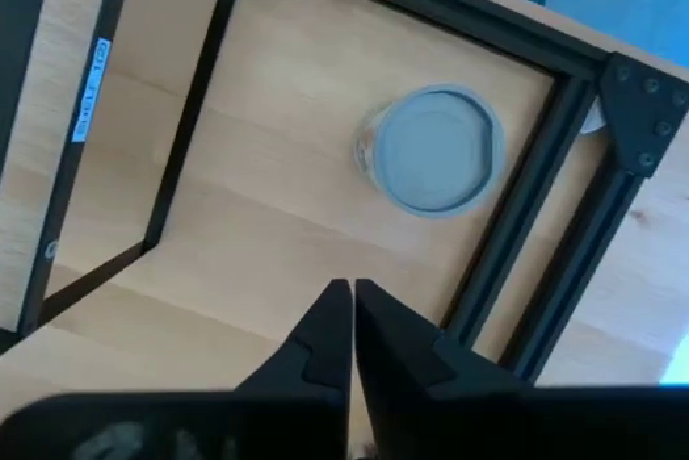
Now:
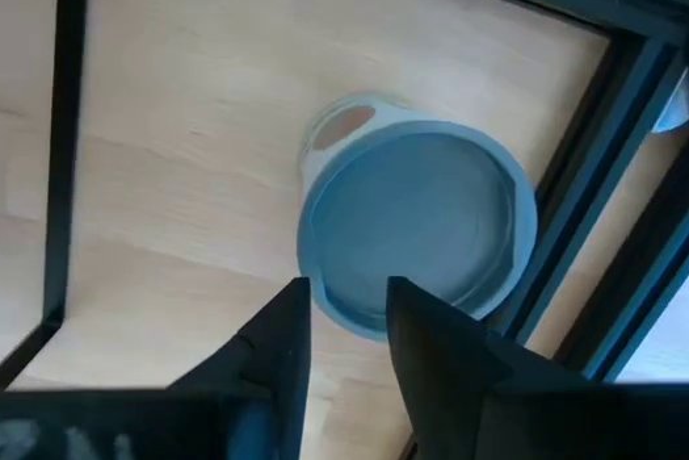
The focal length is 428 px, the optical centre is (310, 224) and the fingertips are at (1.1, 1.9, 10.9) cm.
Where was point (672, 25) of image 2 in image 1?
[586, 69]
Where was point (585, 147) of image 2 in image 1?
[541, 141]
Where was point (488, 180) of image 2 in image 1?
[479, 128]
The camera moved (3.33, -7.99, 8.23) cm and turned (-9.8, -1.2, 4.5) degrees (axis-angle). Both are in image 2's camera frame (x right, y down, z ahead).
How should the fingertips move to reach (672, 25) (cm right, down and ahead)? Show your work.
Same point in image 1: (586, 69)
Lens distortion: small
Without the rotation = (586, 69) rotated by (9.8, 1.2, -4.5) degrees = (607, -48)
Shift in y = -48 - 25 = -73 px
Pixels from centre = -48 - 224 = -272 px
Depth = (focal length * move down - pixels from centre * move ahead) / shift = (428 * (-7.99) - (-272) * 8.23) / (-73) = (-3419.72 - (-2238.56)) / (-73) = -1181.16 / (-73) = 16.2 cm
Right of the camera ~ 13.9 cm
Down from the camera ~ -7.6 cm
From the fingertips = (right, down, depth) - fingertips = (13.9, -7.6, 16.2) - (1.1, 1.9, 10.9) = (12.8, -9.5, 5.3) cm
Between the fingers? no
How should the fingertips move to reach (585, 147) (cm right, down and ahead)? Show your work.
Same point in image 1: (541, 141)
Lens distortion: small
Without the rotation = (541, 141) rotated by (9.8, 1.2, -4.5) degrees = (555, 40)
Shift in y = 40 - 147 = -107 px
Pixels from centre = 40 - 224 = -184 px
Depth = (focal length * move down - pixels from centre * move ahead) / shift = (428 * (-7.99) - (-184) * 8.23) / (-107) = (-3419.72 - (-1514.32)) / (-107) = -1905.4 / (-107) = 17.8 cm
Right of the camera ~ 11.6 cm
Down from the camera ~ -3.2 cm
From the fingertips = (right, down, depth) - fingertips = (11.6, -3.2, 17.8) - (1.1, 1.9, 10.9) = (10.5, -5.1, 6.9) cm
Between the fingers? no
